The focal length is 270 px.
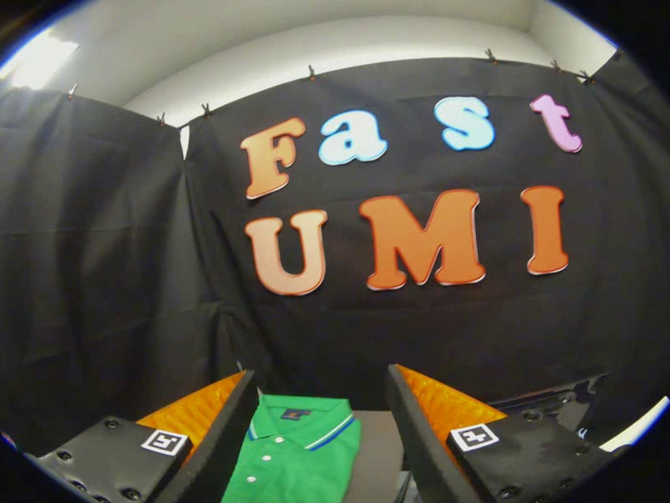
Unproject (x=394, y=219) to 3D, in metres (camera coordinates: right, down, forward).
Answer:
(0.192, -0.119, 0.851)

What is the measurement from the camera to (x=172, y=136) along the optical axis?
1.01 metres

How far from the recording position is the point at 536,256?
0.71 meters

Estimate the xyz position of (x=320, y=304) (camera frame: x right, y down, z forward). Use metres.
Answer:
(-0.049, 0.214, 0.934)

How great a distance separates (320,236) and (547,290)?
0.85 m

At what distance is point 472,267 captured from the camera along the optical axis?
2.541 feet

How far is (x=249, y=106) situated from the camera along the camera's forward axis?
1.04 metres

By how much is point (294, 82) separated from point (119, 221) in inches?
39.19

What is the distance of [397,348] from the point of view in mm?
850

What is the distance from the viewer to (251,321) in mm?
1050

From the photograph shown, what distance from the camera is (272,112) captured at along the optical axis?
39.69 inches

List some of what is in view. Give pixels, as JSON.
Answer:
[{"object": "white strip", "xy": [641, 425]}, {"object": "folded green polo shirt", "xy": [287, 474]}]

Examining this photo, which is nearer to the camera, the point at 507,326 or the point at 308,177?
the point at 507,326

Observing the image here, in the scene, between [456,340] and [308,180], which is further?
[308,180]

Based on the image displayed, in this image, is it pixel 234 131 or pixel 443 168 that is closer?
pixel 443 168

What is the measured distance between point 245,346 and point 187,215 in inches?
27.71

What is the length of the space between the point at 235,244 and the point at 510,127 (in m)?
1.22

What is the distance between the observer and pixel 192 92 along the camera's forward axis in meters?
1.17
